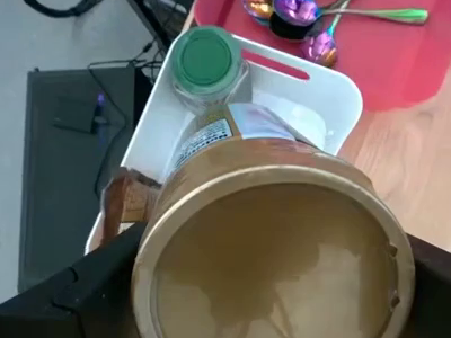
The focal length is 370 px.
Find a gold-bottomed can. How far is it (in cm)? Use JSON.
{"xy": [272, 264], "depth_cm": 8.4}
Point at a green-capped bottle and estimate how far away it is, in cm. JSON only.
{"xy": [204, 64], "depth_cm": 22.0}
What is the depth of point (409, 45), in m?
0.312
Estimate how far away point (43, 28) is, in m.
1.264
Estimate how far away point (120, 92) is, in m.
0.720
